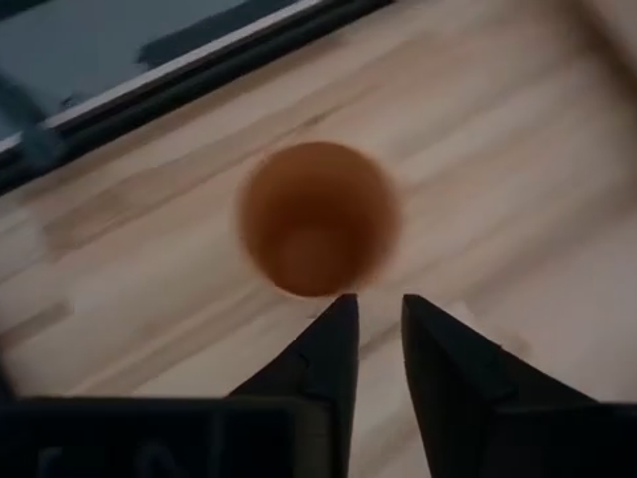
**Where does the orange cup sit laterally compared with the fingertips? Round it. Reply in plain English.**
My estimate is 0.03 metres left.

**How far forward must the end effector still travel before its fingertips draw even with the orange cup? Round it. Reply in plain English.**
0.22 metres.

